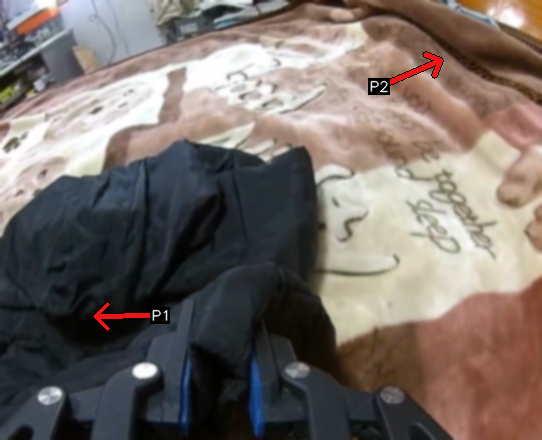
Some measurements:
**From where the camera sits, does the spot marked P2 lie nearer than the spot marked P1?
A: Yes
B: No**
B

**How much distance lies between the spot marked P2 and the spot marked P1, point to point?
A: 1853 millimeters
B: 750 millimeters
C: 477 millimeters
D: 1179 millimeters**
B

